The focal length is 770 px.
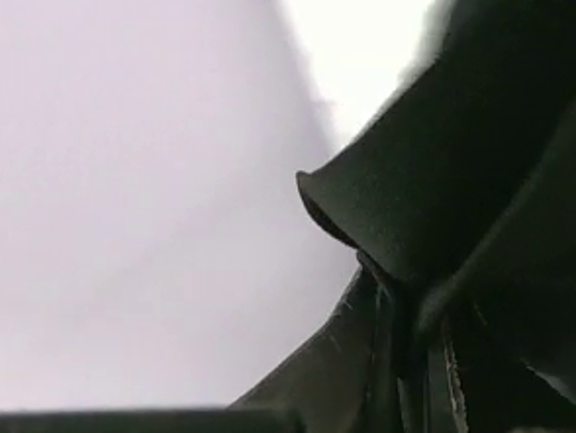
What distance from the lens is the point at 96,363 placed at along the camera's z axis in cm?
66.2

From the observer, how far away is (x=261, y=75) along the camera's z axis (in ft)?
2.216

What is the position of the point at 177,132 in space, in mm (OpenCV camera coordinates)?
(-90, -71, 664)

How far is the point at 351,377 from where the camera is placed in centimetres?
9.1

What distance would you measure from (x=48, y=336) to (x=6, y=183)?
125mm

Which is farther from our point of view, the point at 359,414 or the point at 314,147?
the point at 314,147

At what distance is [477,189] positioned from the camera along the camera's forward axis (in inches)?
4.72

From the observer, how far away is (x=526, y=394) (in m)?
0.085

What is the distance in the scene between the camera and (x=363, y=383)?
0.090 m

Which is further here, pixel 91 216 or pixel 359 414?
pixel 91 216

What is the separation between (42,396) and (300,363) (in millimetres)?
603

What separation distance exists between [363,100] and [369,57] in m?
0.051

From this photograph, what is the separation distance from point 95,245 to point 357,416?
1.965ft

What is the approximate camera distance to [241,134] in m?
0.674

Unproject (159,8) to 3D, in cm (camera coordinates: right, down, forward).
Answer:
(-10.4, -17.2, 65.6)

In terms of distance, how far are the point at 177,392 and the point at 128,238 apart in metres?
0.137

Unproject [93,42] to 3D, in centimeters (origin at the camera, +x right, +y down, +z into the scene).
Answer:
(-15.4, -14.1, 64.7)

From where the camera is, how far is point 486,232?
118 millimetres

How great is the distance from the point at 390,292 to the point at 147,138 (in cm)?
56.4

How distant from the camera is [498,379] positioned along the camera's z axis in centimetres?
8.8
